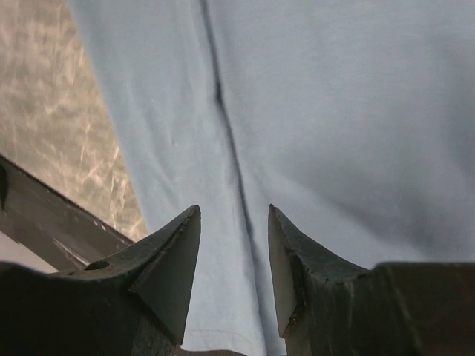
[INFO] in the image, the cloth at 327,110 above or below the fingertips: above
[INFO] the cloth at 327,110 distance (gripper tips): 8cm
